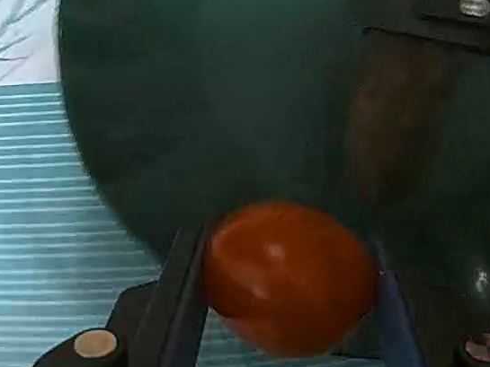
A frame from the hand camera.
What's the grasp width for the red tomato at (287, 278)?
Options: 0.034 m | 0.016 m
0.034 m
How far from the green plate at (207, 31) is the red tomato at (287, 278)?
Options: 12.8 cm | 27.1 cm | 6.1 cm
12.8 cm
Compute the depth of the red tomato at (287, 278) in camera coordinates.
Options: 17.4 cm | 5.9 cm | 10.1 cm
10.1 cm
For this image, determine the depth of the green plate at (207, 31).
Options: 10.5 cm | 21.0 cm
21.0 cm
